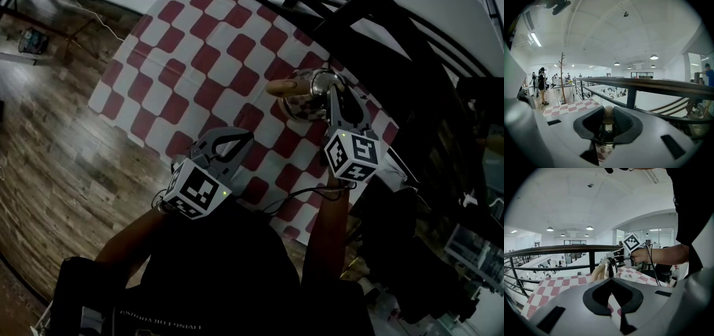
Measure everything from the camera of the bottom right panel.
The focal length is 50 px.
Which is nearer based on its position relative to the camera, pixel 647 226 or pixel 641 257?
pixel 641 257

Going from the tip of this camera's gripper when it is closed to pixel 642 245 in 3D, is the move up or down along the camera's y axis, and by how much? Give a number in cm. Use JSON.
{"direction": "up", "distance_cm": 8.9}

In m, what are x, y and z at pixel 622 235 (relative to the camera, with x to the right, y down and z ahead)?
(1.057, -1.518, 4.106)

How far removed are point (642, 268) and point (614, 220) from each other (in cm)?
274.5

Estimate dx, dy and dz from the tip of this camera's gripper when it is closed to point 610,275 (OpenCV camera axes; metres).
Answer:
(-0.006, 0.083, 0.170)

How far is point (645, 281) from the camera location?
0.347 metres

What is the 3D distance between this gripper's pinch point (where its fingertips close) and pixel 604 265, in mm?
163

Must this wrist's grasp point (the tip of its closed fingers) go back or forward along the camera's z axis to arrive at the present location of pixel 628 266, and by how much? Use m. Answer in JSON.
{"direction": "forward", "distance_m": 0.131}

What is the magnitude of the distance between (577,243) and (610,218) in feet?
16.605

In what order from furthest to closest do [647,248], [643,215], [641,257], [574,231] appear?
[574,231], [643,215], [641,257], [647,248]

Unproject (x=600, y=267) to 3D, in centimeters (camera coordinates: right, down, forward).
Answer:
(-4.6, 7.4, 24.2)

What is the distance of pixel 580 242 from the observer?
227.85 inches

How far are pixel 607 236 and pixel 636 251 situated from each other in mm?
3964

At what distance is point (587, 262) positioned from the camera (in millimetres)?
1856

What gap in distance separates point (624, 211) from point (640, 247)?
8.420ft

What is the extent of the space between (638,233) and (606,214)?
9.363 feet

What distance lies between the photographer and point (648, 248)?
184 millimetres

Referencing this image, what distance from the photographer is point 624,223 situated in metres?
2.183

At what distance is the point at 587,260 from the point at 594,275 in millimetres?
1857

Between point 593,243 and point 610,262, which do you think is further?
point 593,243

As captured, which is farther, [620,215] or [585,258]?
[620,215]

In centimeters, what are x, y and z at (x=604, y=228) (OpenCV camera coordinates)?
(-38.6, -193.2, 368.2)

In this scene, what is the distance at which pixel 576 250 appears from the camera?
433 mm

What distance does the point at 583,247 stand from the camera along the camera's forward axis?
45.7 centimetres

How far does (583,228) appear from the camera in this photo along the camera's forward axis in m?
4.793

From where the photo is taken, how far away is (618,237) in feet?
13.088

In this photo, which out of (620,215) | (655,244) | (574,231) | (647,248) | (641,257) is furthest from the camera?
(574,231)
